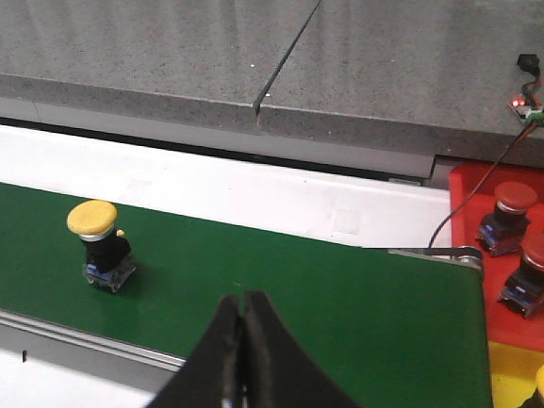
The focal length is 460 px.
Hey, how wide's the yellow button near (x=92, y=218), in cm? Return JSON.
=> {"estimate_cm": 3.7}
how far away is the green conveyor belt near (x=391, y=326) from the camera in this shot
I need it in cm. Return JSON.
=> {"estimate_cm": 35.8}
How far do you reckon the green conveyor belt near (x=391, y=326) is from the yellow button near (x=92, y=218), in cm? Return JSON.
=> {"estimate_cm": 24.7}
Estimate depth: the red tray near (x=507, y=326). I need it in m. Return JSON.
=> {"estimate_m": 0.429}
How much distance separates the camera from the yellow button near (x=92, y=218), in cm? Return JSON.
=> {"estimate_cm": 36.6}
